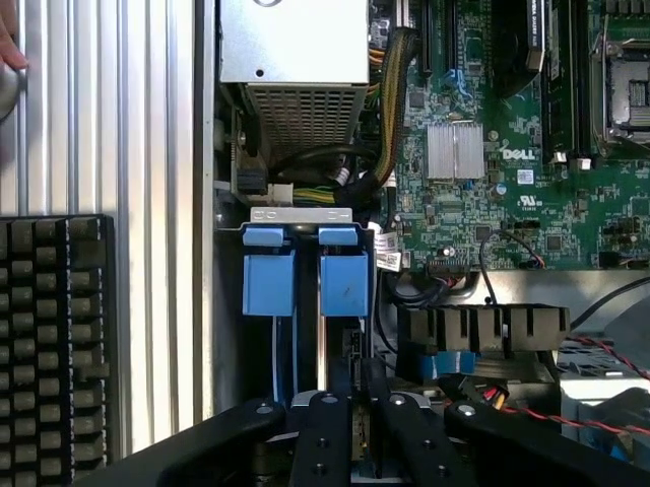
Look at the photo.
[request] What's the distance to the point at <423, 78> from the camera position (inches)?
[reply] 12.5 in.
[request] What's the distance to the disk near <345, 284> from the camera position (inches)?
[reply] 6.9 in.
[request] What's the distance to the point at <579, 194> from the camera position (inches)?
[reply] 12.6 in.
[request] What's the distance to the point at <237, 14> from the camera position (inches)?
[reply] 6.6 in.
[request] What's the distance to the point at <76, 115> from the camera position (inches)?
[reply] 13.1 in.
